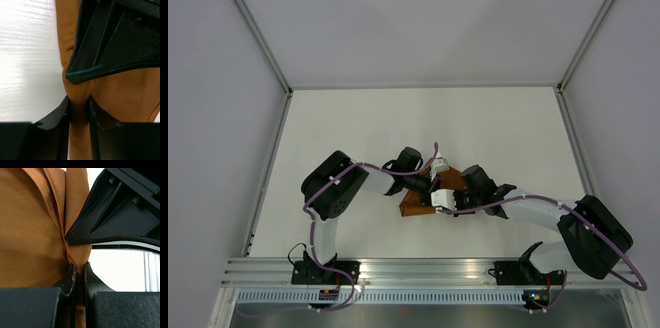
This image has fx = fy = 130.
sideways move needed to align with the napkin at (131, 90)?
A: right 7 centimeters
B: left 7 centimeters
A
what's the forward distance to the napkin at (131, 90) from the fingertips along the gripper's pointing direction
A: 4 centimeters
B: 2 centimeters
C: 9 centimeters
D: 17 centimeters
B
